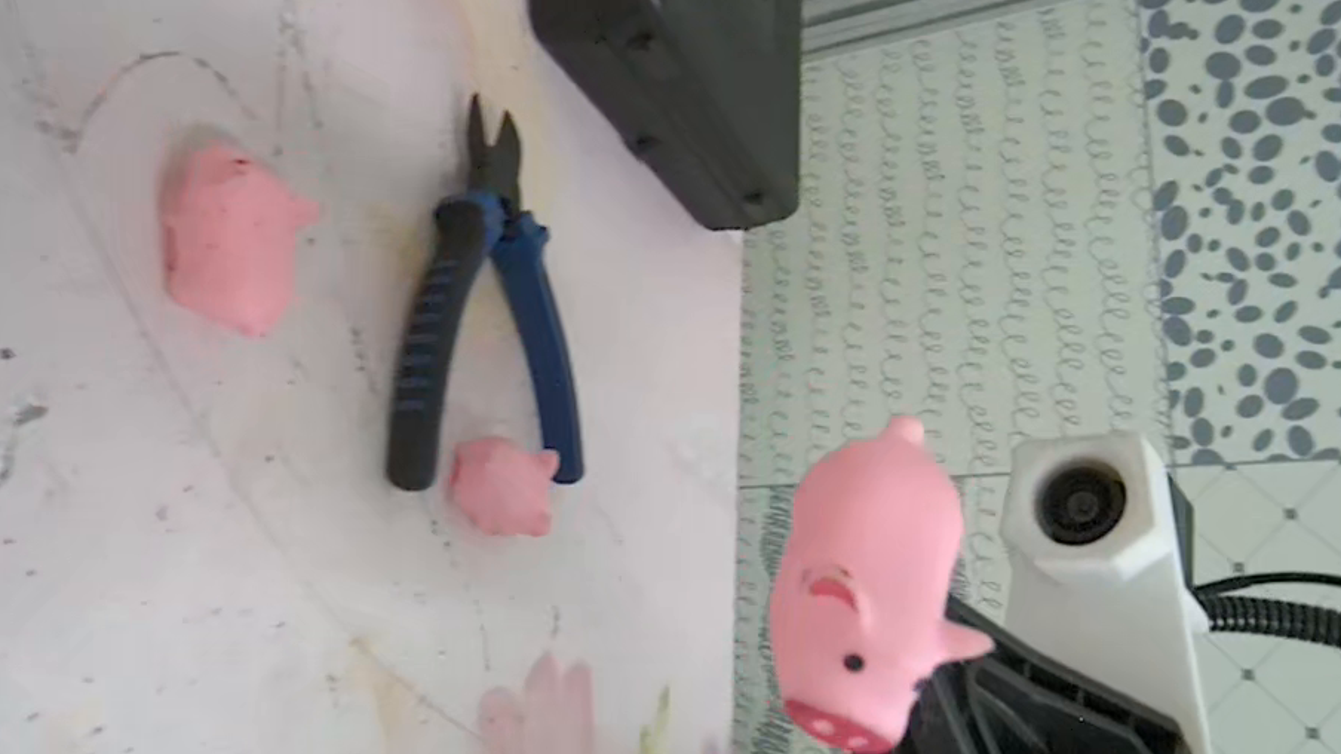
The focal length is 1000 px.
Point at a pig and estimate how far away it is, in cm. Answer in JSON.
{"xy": [862, 633], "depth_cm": 15.1}
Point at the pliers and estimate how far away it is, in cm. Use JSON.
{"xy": [476, 224], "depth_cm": 36.6}
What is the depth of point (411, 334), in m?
0.35
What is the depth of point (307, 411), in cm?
30.9
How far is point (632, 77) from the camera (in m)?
0.46
